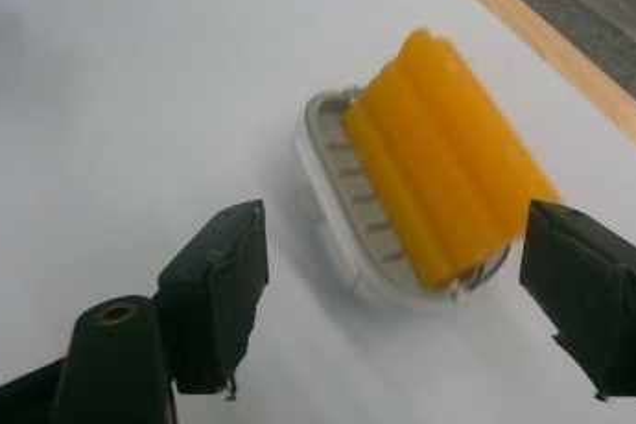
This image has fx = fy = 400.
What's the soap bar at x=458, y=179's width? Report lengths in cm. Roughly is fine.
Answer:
7 cm
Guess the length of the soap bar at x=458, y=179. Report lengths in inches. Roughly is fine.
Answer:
4 in
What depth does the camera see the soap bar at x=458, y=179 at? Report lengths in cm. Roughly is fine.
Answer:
18 cm
